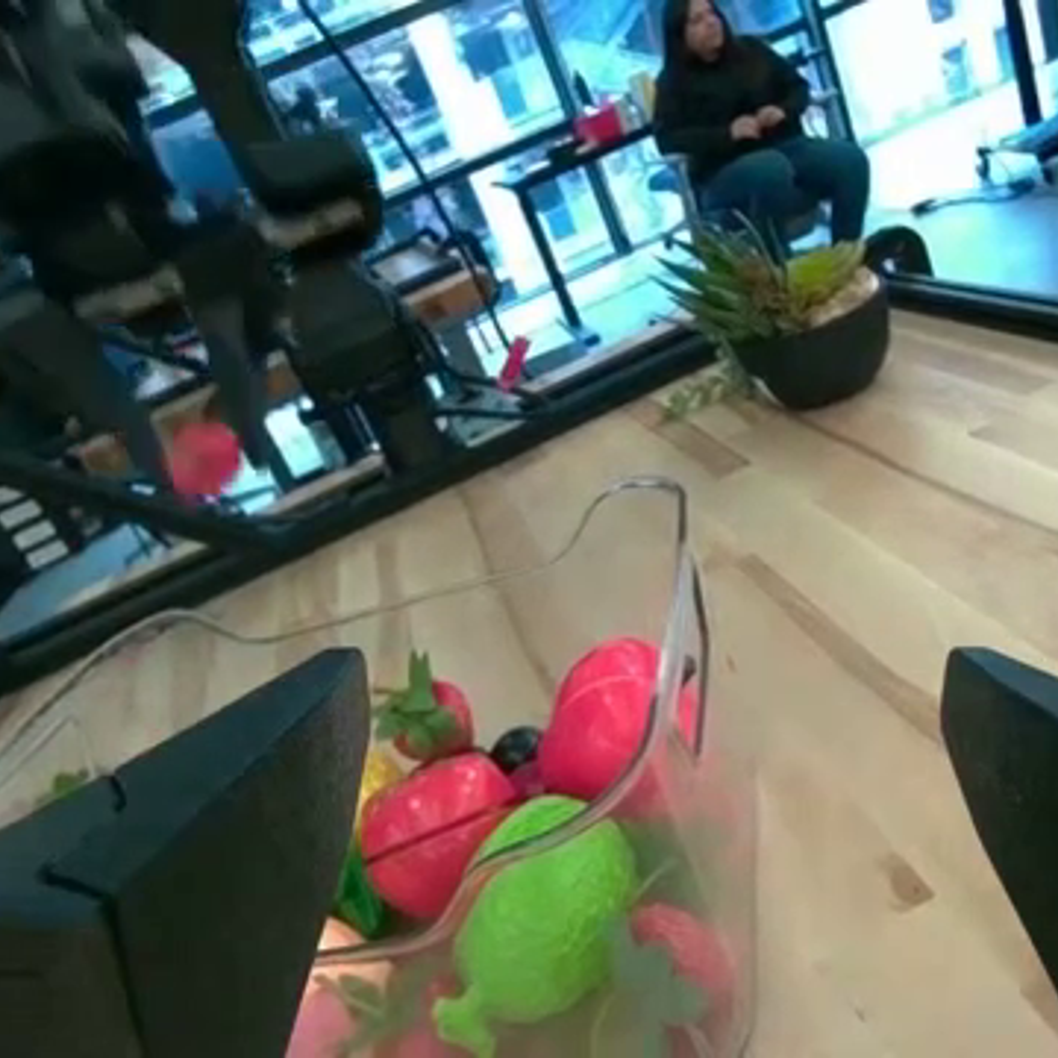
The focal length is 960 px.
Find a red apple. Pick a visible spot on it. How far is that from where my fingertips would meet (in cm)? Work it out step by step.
Where the fingertips would meet: pixel (684, 691), depth ≈ 10.9 cm
Red apple: pixel (430, 818), depth ≈ 30.0 cm
Forward = object depth − fingertip depth = 30.0 − 10.9 = 19.1 cm
Right of the fingertips ≈ -6.1 cm
Down from the fingertips ≈ 7.2 cm
Straight-line distance = √(forward² + right² + down²) = √(19.1² + (-6.1)² + 7.2²) = 21.3 cm
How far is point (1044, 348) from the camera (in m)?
0.548
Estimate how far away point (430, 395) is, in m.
0.732
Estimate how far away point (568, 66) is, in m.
3.591
